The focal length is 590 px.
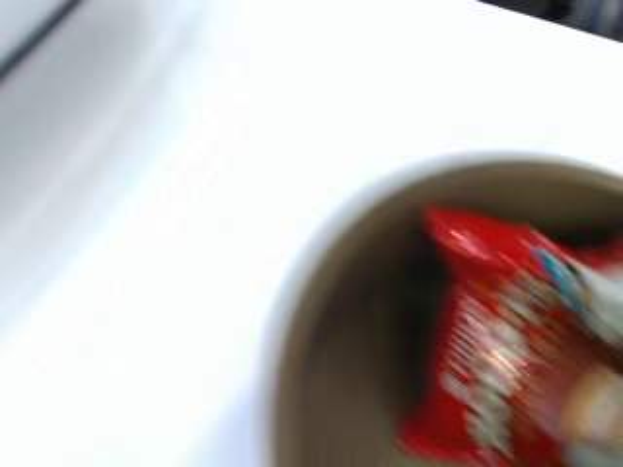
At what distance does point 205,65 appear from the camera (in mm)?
465

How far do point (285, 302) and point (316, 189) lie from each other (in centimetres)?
8.8

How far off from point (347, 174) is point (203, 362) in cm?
16.7

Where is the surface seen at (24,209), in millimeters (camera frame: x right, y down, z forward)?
(-194, -16, 400)

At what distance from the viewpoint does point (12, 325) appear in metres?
0.36

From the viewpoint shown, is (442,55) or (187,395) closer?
(187,395)

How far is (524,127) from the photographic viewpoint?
17.96 inches

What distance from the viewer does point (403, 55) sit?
1.581 feet

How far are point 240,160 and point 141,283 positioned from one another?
0.11 metres

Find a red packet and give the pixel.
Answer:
(485, 341)

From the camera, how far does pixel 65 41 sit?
0.47 m

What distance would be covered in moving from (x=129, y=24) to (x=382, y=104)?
21.3 centimetres

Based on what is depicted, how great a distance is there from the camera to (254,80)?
46.1 cm

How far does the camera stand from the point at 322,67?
47.1cm

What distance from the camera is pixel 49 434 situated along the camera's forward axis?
33.9 centimetres

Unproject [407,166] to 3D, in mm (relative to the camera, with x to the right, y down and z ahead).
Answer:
(69, -49, 434)

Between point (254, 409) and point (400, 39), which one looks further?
point (400, 39)
